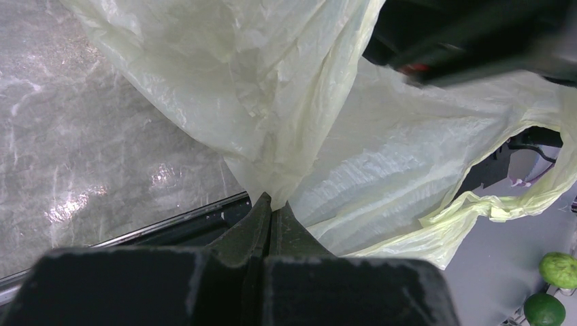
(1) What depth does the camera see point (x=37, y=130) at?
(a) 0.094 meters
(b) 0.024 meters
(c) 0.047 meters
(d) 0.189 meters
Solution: (d) 0.189 meters
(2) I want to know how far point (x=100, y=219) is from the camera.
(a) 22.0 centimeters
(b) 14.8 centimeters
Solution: (a) 22.0 centimeters
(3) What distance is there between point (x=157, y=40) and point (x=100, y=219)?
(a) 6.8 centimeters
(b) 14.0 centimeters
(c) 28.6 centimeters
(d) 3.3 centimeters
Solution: (b) 14.0 centimeters
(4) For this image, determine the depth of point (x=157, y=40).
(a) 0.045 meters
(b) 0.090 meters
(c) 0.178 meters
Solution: (c) 0.178 meters
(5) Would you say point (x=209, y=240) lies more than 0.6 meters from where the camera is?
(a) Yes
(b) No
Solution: (b) No
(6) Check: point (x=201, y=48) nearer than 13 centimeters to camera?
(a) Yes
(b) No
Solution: (b) No
